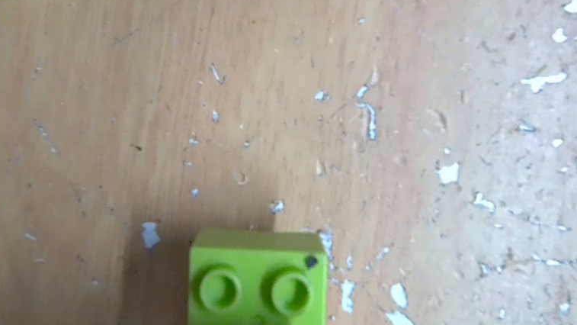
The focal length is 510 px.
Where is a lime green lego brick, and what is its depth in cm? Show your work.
Position in the image: (258, 275)
Edge pixels: (190, 280), (327, 286)
Span in the image = √((327 − 190)² + (286 − 280)²) = 137 px
True span ≈ 2.8 cm
Depth = focal length × true span ÷ span in the image = 510 × 2.8 ÷ 137 = 10.4 cm
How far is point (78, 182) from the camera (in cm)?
15.5
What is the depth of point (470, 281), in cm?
15.3
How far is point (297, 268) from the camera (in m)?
0.103
